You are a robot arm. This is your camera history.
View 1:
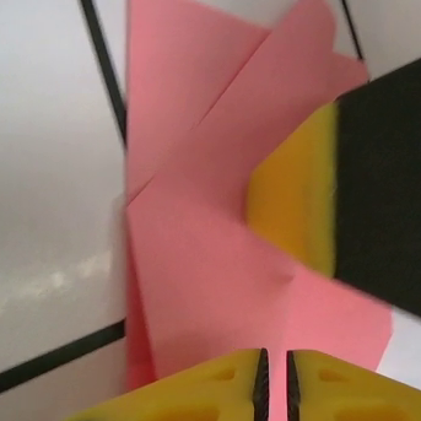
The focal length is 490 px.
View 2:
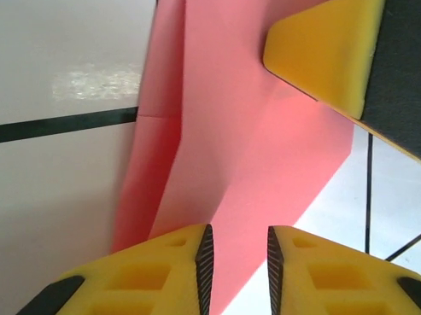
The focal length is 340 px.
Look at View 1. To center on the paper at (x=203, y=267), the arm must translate left.
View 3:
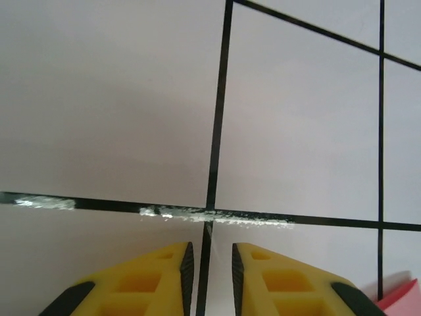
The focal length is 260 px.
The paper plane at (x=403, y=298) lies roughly 11.8 cm from the fingertips.
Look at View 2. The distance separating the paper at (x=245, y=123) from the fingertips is 3.8 cm.
